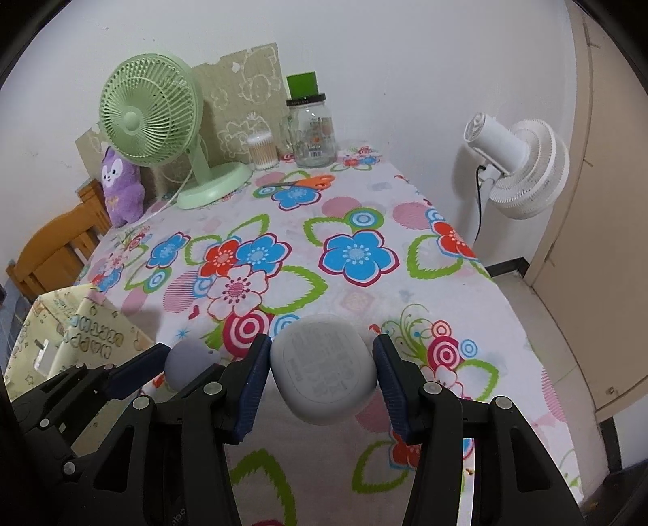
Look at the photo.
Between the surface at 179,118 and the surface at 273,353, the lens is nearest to the surface at 273,353.
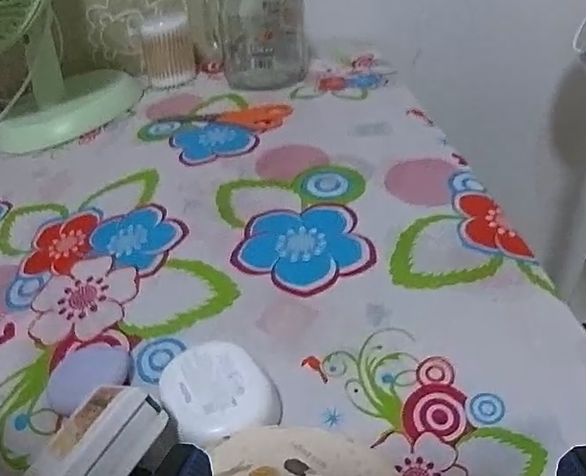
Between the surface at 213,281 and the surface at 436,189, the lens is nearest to the surface at 213,281.
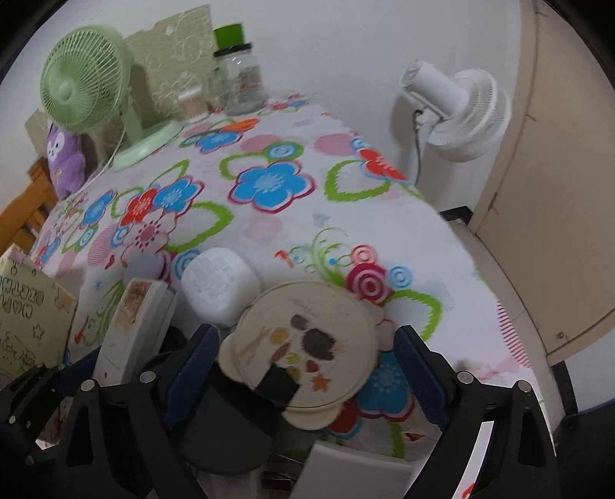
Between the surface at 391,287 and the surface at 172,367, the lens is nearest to the surface at 172,367.
